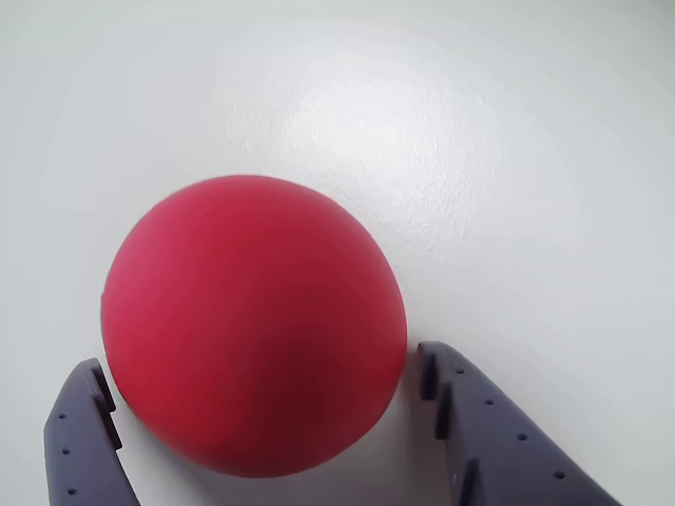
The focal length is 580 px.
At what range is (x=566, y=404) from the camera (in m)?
0.144

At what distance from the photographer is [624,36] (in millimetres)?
143

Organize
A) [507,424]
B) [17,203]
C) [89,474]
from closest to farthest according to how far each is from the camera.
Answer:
[89,474] < [507,424] < [17,203]

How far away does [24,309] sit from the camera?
0.461 ft

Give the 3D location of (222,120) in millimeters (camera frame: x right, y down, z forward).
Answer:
(-41, -33, 141)

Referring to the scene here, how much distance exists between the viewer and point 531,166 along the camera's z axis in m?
0.143

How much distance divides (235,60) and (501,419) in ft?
0.357

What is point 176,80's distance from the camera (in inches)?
5.56

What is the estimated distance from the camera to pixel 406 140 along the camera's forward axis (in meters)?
0.142

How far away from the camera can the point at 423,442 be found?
0.141 meters

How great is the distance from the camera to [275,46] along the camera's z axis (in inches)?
5.57

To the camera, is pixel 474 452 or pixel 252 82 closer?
pixel 474 452

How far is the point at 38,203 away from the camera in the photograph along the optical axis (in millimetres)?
141

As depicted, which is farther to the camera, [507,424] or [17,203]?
[17,203]

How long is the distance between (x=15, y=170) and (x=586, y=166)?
0.165 m

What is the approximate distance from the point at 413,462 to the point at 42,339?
0.112m

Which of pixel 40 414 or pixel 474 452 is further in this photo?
pixel 40 414

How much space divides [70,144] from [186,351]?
0.090 metres

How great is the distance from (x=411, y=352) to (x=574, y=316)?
4.4 centimetres

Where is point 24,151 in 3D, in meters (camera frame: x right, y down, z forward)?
(-0.107, -0.030, 0.140)

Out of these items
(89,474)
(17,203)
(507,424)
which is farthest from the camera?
(17,203)

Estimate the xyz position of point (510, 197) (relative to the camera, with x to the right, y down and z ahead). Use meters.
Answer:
(0.033, -0.013, 0.143)

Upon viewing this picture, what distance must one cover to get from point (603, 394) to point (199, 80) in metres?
0.138
